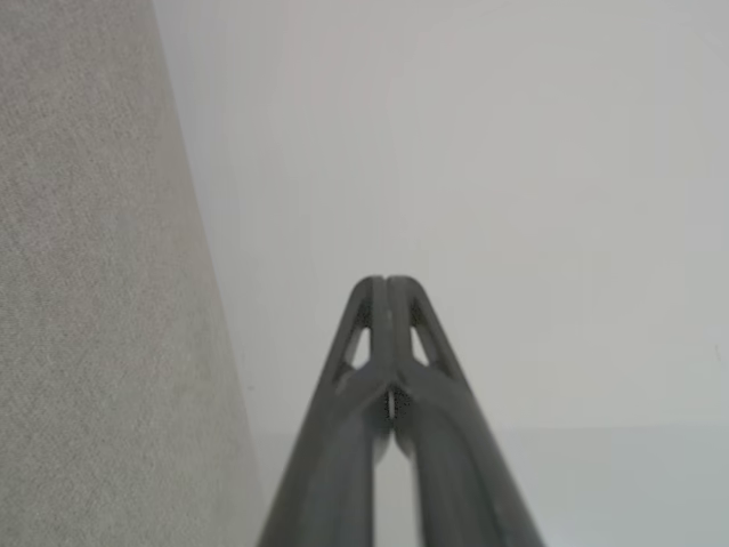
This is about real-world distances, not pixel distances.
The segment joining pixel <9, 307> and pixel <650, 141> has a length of 57.1 centimeters.
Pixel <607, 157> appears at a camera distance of 57.4 centimeters.
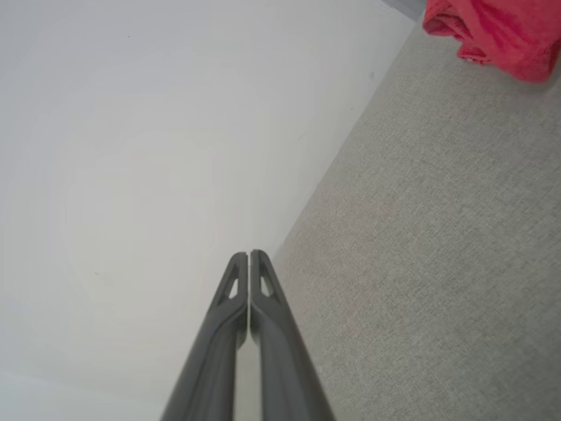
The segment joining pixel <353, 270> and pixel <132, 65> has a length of 50.0 centimeters.
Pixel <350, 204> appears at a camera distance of 32.4 centimeters.
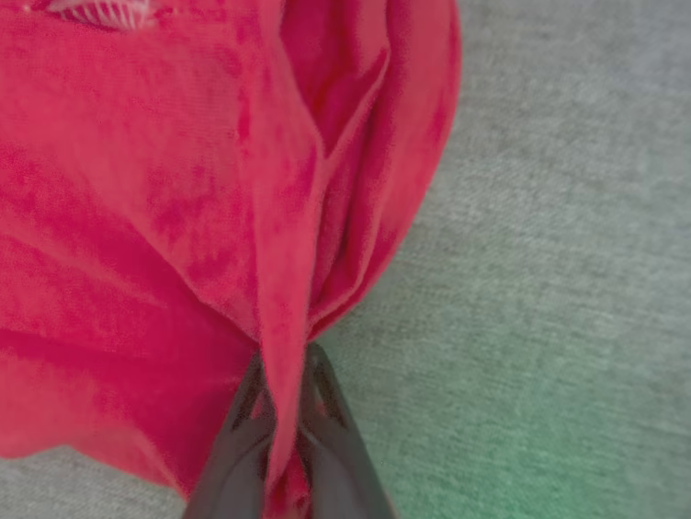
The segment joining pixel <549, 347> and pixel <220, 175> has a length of 6.9 centimeters.
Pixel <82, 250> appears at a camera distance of 8.8 centimeters.
